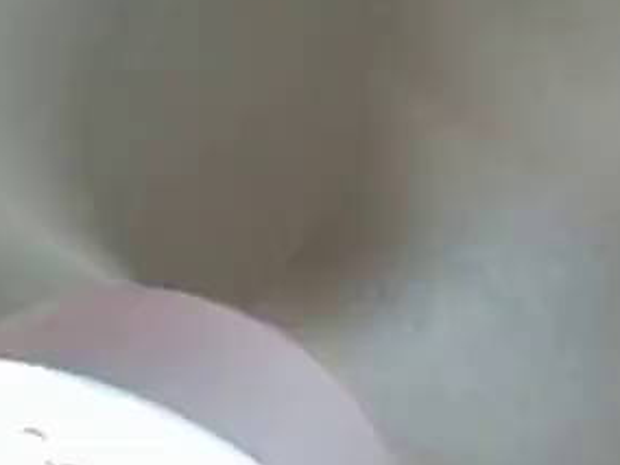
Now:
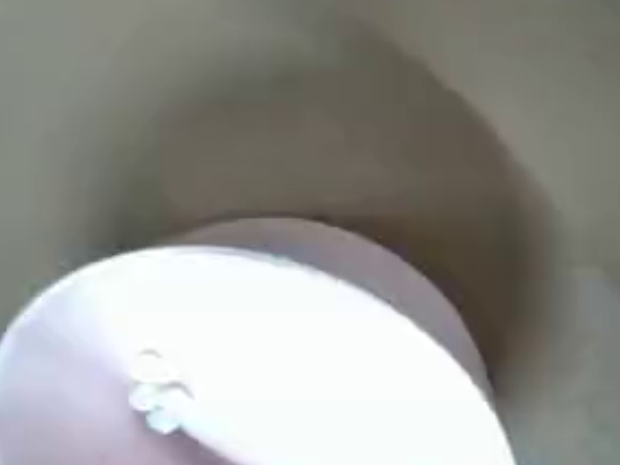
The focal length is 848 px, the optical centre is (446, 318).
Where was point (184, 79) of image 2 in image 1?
out of view
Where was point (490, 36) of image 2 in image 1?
out of view
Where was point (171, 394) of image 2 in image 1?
moved
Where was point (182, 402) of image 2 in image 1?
moved
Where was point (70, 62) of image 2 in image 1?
out of view
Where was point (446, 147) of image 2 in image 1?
out of view
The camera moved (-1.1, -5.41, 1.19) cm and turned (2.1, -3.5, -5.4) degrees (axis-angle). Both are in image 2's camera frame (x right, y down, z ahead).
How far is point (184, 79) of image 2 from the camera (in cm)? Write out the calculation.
Same point in image 1: out of view, so can't triangulate
Depth ~ 18.2 cm
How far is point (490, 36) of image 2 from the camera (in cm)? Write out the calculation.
Same point in image 1: out of view, so can't triangulate
Depth ~ 17.0 cm
